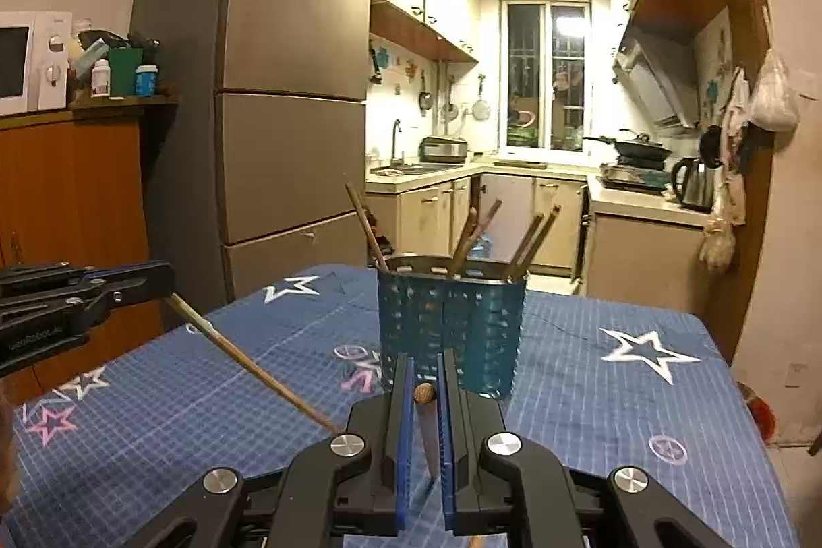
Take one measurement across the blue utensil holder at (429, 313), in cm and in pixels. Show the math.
Physical size ≈ 14.2 cm
Edges: (379, 319), (519, 332)
Size in the image = √((519 − 379)² + (332 − 319)²) = 141 px
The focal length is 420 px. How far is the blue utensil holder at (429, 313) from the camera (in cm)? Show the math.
Depth = focal length × physical size ÷ size in the image = 420 × 14.2 ÷ 141 = 42.3 cm
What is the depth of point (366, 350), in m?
0.526
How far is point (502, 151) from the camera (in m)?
3.460
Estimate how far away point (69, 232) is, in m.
0.682
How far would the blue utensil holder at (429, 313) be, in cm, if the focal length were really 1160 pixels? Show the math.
Depth = focal length × physical size ÷ size in the image = 1160 × 14.2 ÷ 141 = 116.8 cm
